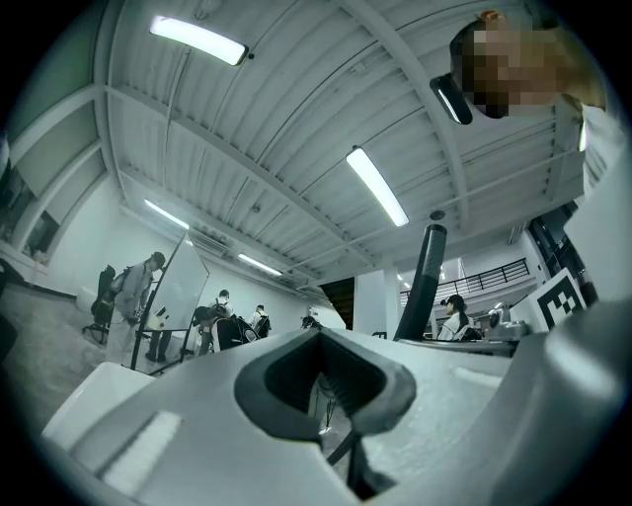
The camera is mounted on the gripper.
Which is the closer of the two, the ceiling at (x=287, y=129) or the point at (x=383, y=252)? ceiling at (x=287, y=129)
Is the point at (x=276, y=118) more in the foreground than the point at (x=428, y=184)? Yes.
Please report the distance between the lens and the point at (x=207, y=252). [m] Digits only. 3.36
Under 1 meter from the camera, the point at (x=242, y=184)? No.
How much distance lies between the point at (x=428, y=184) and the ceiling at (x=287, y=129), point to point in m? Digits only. 1.79
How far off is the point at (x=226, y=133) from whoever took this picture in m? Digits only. 1.31
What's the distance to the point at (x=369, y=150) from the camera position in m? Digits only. 1.38
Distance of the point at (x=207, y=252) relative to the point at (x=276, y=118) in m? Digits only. 3.53
